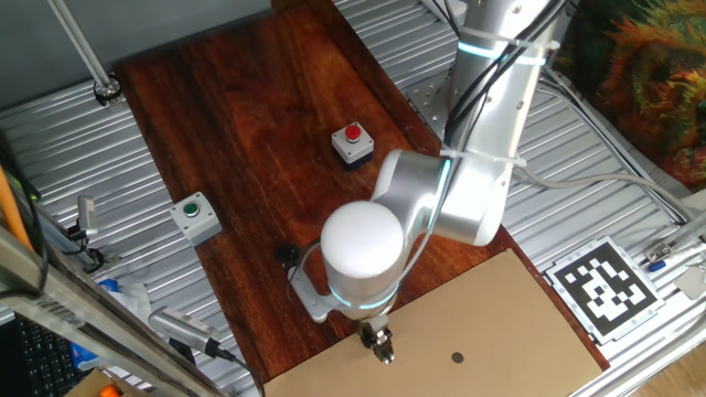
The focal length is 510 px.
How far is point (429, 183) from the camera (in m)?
0.63
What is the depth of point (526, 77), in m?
0.57
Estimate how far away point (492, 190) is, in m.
0.61
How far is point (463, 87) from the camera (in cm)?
58.4
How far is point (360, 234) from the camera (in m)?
0.54
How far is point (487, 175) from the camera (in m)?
0.61
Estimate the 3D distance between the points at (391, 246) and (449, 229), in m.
0.13
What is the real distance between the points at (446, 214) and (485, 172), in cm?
7.0
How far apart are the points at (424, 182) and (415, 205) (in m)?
0.04
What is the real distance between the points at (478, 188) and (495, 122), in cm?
8.2
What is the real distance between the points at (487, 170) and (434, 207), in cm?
7.8
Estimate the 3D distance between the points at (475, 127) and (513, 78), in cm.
6.7
